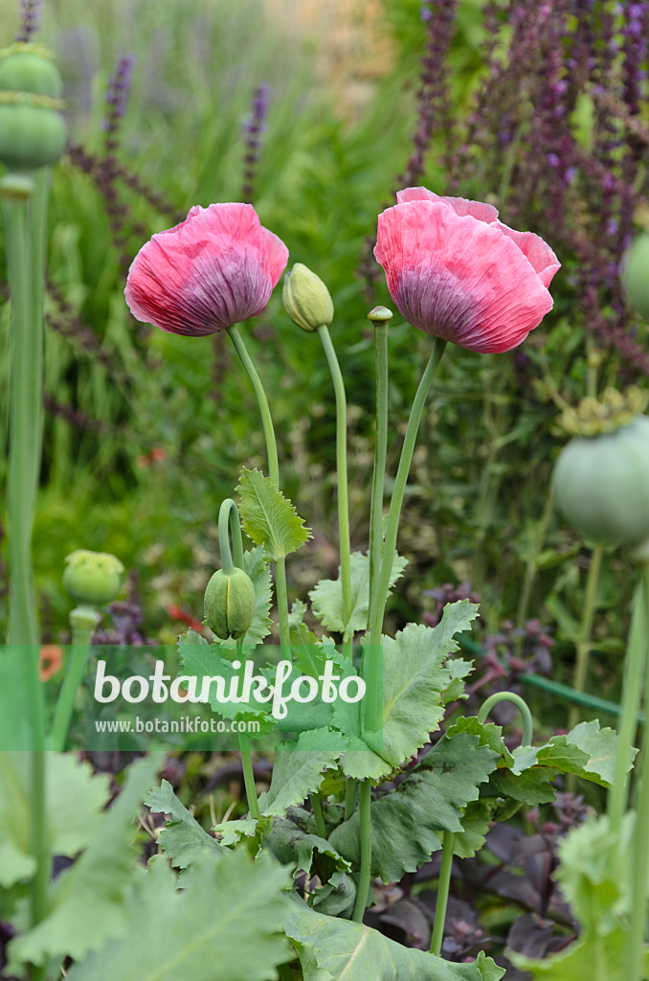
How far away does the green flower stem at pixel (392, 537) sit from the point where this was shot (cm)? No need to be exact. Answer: 66 cm
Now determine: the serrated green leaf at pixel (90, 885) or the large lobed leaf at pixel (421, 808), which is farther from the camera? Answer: The large lobed leaf
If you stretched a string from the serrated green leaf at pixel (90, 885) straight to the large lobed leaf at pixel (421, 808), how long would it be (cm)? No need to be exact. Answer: 22 cm
